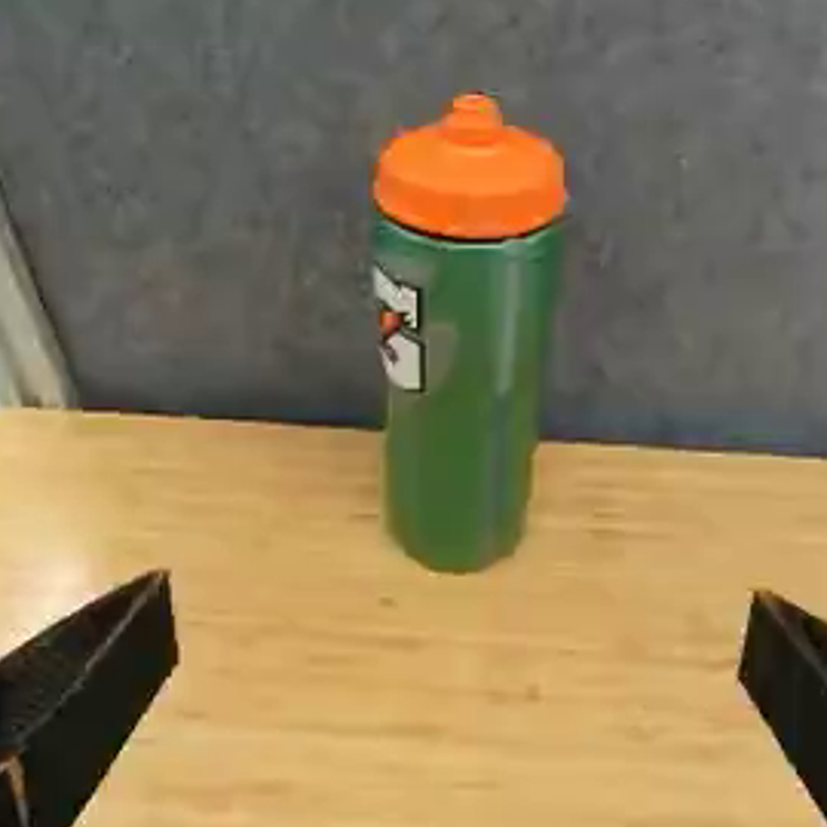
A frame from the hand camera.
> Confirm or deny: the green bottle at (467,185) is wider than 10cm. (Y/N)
N
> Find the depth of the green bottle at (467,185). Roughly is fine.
Its depth is about 25cm.
